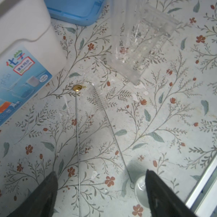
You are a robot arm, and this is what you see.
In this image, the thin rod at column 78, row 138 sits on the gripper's left.
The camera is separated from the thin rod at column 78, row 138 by 23.6 centimeters.
